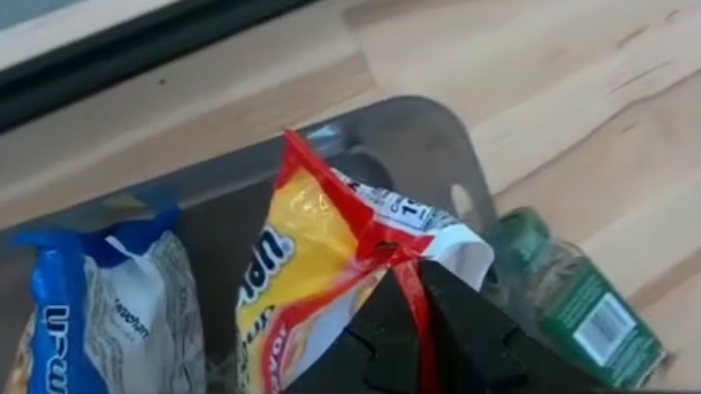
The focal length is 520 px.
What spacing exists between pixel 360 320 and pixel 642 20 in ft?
1.065

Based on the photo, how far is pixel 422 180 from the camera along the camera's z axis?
28.1 cm

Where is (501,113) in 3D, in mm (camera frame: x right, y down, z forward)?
(86, -47, 293)

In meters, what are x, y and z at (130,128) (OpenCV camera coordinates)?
(-0.105, -0.033, 0.251)

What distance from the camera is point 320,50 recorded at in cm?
27.3

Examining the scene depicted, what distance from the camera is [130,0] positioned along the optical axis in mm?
246

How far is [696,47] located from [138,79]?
0.334m

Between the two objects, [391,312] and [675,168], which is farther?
[675,168]

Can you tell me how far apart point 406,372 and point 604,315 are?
8.89 inches

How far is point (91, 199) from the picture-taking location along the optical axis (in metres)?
0.246

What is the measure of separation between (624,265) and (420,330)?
0.885 ft

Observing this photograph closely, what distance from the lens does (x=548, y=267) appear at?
25.0 cm

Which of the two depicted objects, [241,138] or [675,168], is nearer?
[241,138]

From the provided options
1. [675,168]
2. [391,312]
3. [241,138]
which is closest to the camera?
[391,312]

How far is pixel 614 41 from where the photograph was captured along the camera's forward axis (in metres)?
0.312

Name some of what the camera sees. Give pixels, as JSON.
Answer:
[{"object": "snack packet", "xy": [310, 276]}]

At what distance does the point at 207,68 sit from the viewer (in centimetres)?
26.0

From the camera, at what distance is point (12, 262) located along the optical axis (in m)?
0.238
